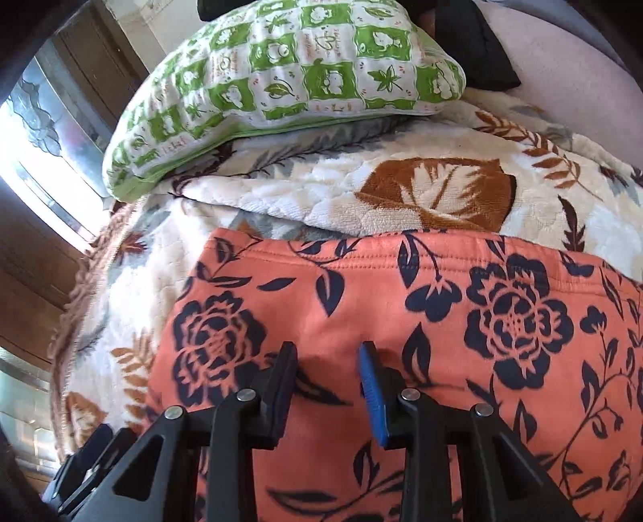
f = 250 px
What's the as-the-crow-flies distance from pixel x=493, y=382 to pixel x=203, y=353?
A) 0.033 m
B) 0.055 m
C) 0.090 m
D) 0.147 m
D) 0.147 m
Pixel x=203, y=353: less than 0.2 m from camera?
A) Yes
B) No
A) Yes
Note to self: check how much farther pixel x=408, y=125 is from the camera than pixel x=493, y=382.
A) 0.077 m
B) 0.193 m
C) 0.122 m
C) 0.122 m
Need depth of pixel x=345, y=306 from the camera.
A) 0.082 m
B) 0.124 m
B) 0.124 m
I want to know how far pixel x=273, y=424 is from the camera.
A) 0.068 m
B) 0.045 m
C) 0.102 m
D) 0.029 m
A) 0.068 m
Please report the distance between the lens and pixel x=297, y=340.
A) 0.118 m
B) 0.071 m
A) 0.118 m
Estimate how far from the lens pixel x=149, y=143 is.
A) 0.105 m
B) 0.211 m
B) 0.211 m
Calculate the distance from pixel x=345, y=306 to pixel x=297, y=340.
A) 0.048 m
B) 0.029 m
C) 0.018 m
D) 0.011 m
B) 0.029 m
